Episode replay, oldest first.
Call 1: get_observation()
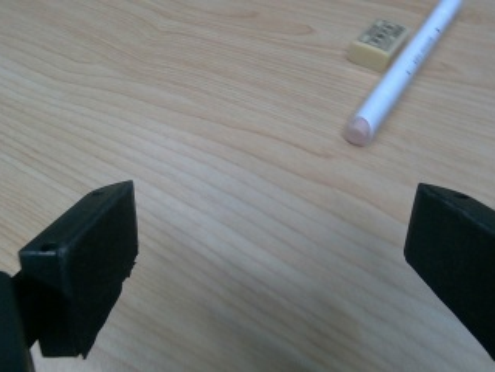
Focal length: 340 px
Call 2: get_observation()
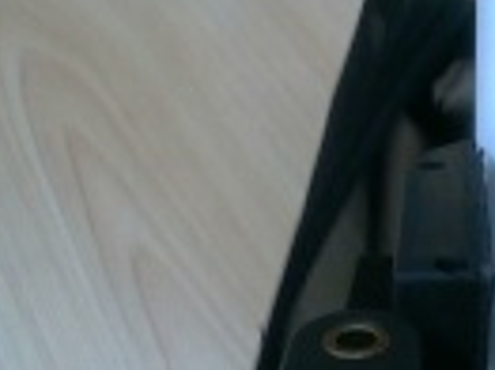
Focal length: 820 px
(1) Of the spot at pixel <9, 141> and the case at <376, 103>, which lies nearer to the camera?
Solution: case at <376, 103>
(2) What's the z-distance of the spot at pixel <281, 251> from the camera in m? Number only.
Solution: 0.232
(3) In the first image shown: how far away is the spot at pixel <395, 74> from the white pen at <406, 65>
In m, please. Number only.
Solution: 0.011
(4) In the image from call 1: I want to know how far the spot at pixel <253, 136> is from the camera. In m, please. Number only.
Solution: 0.169
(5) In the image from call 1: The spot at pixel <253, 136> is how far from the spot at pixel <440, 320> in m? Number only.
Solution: 0.109
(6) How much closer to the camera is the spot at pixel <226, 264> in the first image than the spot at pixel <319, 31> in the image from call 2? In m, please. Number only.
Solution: 0.132
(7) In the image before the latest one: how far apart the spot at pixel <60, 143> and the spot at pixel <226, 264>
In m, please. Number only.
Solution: 0.108
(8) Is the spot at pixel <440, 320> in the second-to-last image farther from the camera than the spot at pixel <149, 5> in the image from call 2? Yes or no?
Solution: No
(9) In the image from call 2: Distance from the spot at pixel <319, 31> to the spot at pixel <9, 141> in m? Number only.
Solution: 0.102
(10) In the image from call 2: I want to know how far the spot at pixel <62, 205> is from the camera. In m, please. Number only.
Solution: 0.261
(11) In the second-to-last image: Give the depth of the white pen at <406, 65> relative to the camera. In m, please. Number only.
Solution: 0.181
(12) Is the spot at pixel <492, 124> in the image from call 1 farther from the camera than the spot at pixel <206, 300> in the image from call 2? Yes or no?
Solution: No
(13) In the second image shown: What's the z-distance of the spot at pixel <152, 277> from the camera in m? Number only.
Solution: 0.240
